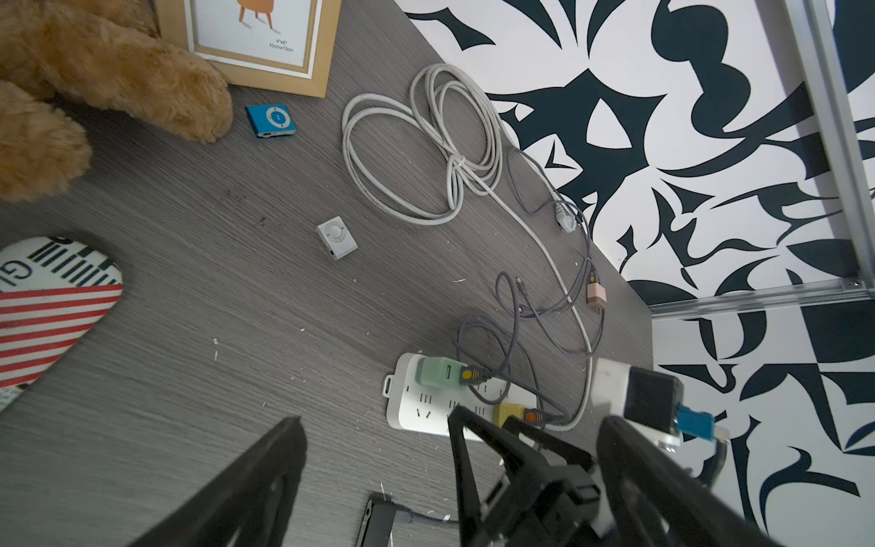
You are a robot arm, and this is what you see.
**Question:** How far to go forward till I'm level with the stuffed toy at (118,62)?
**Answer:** Approx. 17.9 cm.

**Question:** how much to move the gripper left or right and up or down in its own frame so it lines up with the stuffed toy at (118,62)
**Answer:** The gripper should go 22.1 cm to the left and 10.8 cm up.

